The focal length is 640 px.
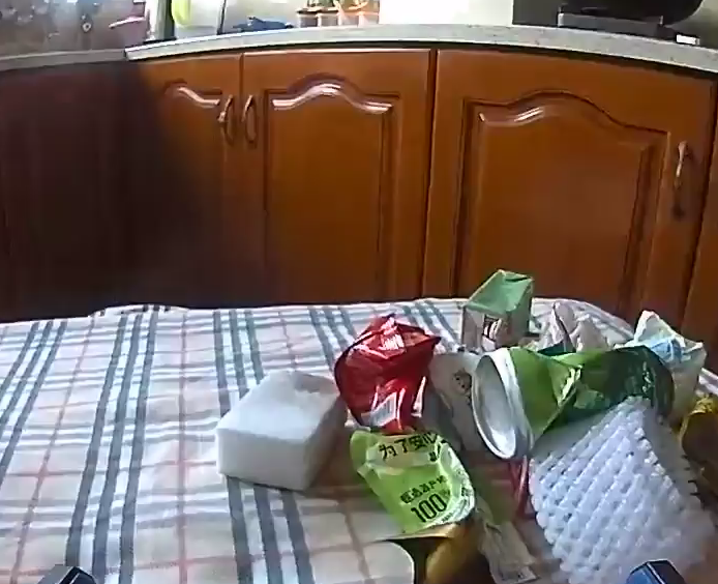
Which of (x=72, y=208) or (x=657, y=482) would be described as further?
(x=72, y=208)

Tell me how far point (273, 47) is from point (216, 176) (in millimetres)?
323

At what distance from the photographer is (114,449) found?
325 mm

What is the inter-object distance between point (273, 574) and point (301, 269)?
1047 mm

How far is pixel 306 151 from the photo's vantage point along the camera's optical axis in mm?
1199

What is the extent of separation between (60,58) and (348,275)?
2.875 ft

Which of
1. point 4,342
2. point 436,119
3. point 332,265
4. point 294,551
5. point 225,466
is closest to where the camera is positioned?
point 294,551

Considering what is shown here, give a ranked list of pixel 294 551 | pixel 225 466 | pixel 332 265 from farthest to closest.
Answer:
1. pixel 332 265
2. pixel 225 466
3. pixel 294 551

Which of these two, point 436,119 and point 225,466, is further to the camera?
point 436,119

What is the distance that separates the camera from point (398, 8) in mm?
1328

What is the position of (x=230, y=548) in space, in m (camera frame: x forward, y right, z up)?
(0.258, -0.056, -0.110)

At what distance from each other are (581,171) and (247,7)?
1.405m

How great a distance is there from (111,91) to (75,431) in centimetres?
134.3

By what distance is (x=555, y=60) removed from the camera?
87.3cm

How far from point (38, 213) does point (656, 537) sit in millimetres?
1493

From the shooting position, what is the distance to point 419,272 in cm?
111.0

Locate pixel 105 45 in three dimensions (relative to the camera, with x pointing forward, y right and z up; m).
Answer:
(1.755, -0.764, 0.778)

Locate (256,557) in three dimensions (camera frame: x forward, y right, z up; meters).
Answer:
(0.254, -0.045, -0.112)

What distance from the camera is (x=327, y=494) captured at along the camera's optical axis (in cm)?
30.0

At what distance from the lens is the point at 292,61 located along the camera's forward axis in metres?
1.169

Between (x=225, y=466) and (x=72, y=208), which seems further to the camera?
(x=72, y=208)

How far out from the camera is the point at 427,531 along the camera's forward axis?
0.229 meters

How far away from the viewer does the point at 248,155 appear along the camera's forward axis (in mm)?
1290
